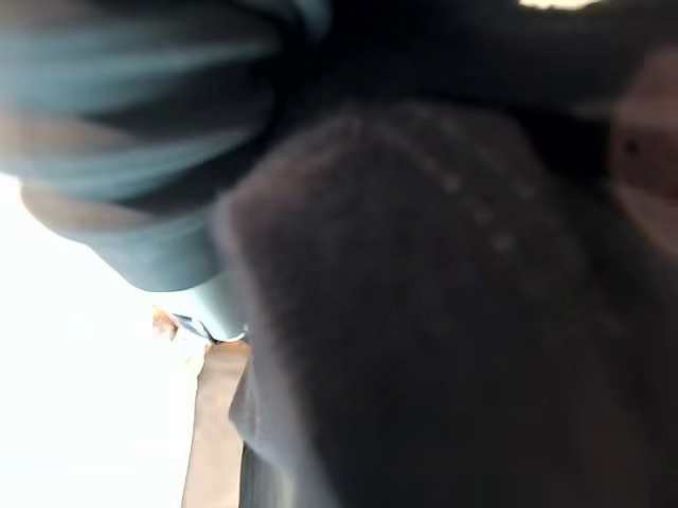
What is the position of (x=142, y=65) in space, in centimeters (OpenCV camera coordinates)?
(-3.6, -3.9, 6.2)

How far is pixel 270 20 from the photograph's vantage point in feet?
0.218

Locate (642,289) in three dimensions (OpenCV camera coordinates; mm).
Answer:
(60, 4, 61)

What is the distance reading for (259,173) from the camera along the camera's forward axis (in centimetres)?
6.6

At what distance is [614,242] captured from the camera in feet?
0.231

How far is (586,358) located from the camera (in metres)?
0.052

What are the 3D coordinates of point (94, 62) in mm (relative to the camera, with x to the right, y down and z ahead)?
(-56, -48, 75)

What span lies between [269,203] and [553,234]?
6.3 centimetres

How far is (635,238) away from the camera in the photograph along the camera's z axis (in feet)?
0.283

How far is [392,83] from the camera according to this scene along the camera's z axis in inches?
2.79

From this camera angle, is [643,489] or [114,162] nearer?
[643,489]

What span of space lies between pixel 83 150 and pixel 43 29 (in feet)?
0.098

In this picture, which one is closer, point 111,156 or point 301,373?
point 301,373

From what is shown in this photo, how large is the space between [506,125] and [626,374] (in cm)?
5.6

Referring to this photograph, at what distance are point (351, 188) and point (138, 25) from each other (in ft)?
0.201

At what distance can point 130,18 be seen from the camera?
0.069 meters

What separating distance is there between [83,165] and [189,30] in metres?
0.050

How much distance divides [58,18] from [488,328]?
104 millimetres

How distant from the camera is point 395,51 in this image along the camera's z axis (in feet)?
0.234

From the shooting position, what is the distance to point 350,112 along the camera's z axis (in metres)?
0.067

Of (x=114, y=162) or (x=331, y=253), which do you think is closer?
(x=331, y=253)
